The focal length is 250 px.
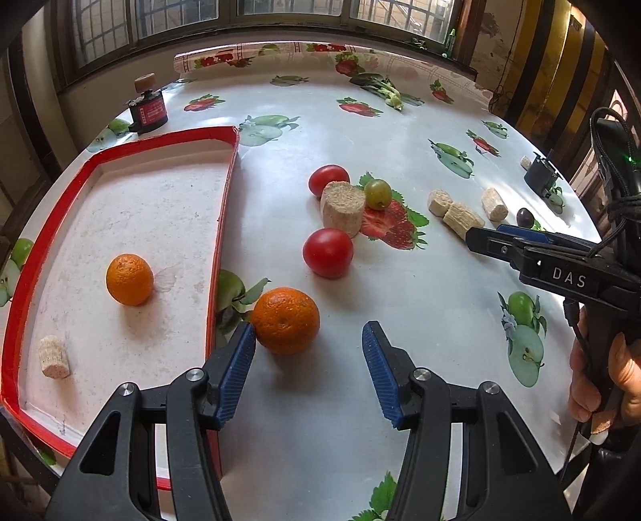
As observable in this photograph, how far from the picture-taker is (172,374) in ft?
0.394

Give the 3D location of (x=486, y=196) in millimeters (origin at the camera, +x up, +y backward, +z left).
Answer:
(75, -222, -204)

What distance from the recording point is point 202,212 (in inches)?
7.52

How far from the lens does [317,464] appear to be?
0.334ft

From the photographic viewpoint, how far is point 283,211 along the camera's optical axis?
0.653 ft

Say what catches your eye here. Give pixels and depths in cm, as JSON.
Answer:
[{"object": "orange", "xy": [286, 319], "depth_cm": 11.9}, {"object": "red-rimmed tray", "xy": [180, 227], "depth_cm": 18.1}]

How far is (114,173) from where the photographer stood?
0.221 meters

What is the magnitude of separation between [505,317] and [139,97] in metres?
0.532

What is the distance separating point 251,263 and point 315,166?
0.128 metres

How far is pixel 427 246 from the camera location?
0.191 metres

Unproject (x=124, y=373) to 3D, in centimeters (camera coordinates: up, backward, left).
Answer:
(-7.1, -11.4, 11.7)

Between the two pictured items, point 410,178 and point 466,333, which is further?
point 410,178

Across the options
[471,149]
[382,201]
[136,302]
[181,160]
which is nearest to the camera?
[136,302]

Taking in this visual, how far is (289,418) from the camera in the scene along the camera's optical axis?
0.382 ft

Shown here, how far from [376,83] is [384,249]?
1.445 ft

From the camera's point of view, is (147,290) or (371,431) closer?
(371,431)

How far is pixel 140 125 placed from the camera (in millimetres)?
272

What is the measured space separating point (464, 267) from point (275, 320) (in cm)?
16.6
